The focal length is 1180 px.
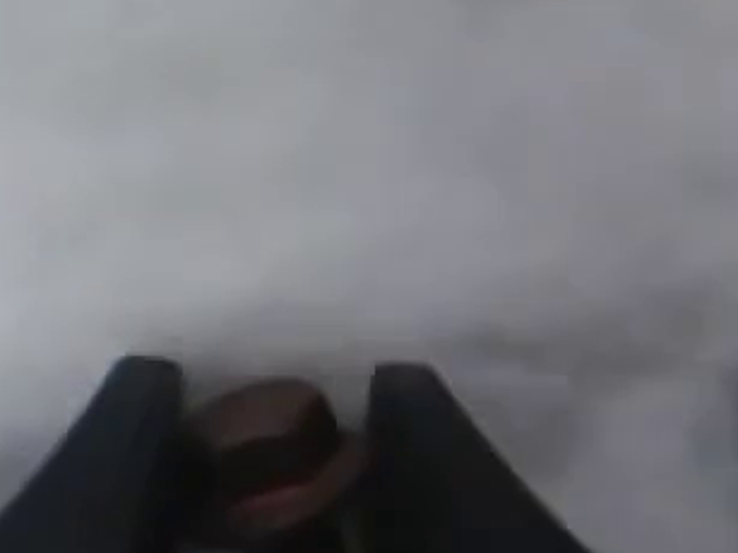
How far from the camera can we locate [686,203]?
0.449 ft

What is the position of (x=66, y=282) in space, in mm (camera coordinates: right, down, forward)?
(-31, 1, 121)

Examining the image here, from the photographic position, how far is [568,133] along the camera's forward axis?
5.21 inches

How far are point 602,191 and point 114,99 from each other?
0.06 m

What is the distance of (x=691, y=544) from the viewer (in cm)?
14.2

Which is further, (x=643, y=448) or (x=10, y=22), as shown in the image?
(x=643, y=448)

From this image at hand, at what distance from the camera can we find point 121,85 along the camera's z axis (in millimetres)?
120

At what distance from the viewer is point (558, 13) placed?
131mm

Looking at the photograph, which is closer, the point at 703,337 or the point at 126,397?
the point at 126,397

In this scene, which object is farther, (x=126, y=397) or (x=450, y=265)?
(x=450, y=265)

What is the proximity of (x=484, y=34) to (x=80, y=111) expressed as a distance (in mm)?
44

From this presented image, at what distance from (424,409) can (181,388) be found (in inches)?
1.00

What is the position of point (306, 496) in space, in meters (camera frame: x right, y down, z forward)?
(-0.006, 0.020, 0.114)

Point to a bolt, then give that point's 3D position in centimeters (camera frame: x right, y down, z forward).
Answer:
(275,453), at (-0.9, 1.6, 11.3)

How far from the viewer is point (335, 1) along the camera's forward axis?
124mm

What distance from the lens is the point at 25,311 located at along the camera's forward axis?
12.0 cm

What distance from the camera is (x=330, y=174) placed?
0.13 m
